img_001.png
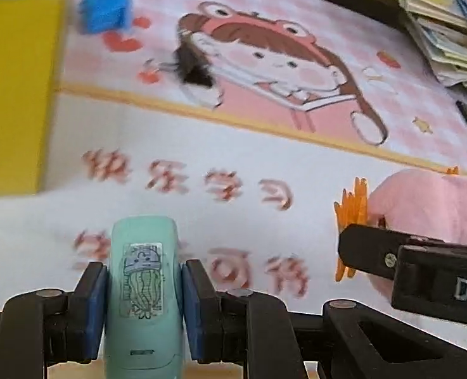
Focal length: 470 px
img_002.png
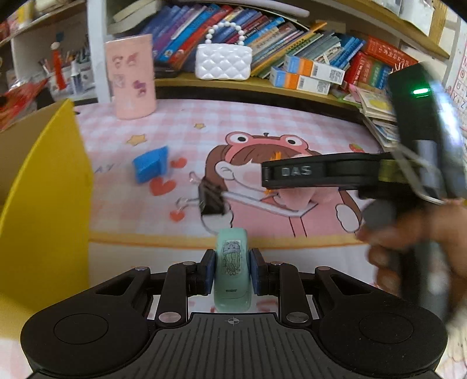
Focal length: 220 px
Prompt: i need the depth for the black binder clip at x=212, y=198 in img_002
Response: 9.2 inches.

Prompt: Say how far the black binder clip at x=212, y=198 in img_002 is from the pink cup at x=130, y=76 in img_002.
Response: 10.8 inches.

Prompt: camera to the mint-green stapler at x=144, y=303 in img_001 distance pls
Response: 4.8 inches.

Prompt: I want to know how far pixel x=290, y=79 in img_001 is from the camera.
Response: 16.9 inches.

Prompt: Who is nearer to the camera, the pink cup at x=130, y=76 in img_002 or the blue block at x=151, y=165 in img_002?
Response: The blue block.

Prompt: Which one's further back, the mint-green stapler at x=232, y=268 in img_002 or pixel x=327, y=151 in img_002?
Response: Pixel x=327, y=151 in img_002.

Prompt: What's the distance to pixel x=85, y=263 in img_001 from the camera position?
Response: 8.8 inches.

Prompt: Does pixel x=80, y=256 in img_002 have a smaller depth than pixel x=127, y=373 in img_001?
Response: No.

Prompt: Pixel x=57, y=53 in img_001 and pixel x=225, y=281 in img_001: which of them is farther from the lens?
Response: Pixel x=225, y=281 in img_001.

